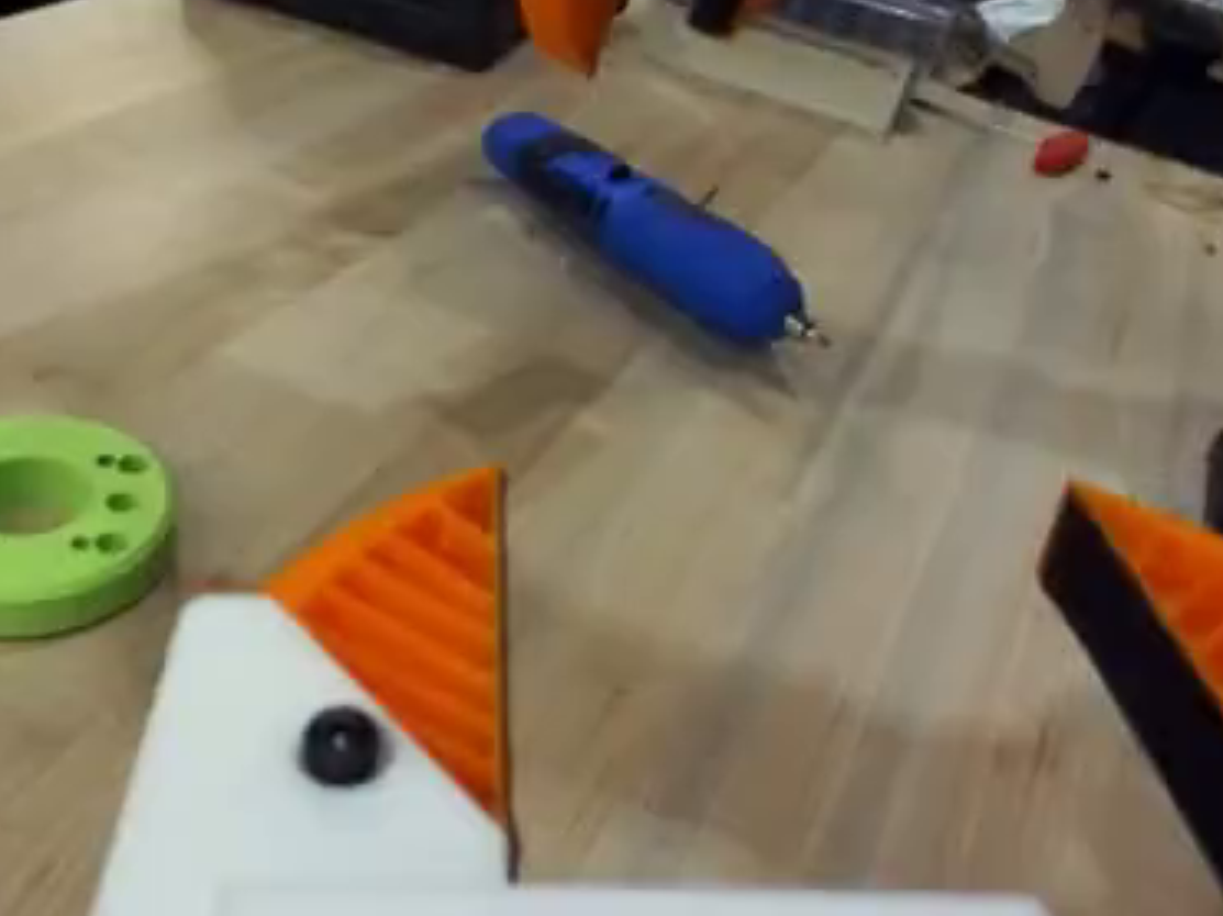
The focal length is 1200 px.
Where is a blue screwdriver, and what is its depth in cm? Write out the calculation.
Position in the image: (693, 258)
Edges: (630, 273), (681, 197)
Size in the image = sqrt((681 - 630)^2 + (273 - 197)^2) = 92 px
True size ≈ 4.3 cm
Distance = focal length * true size / size in the image = 1200 * 4.3 / 92 = 56.1 cm
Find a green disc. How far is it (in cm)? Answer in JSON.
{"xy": [21, 509], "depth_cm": 39.1}
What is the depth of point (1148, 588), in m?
0.17
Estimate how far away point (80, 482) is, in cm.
38.7
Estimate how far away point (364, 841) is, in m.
0.12
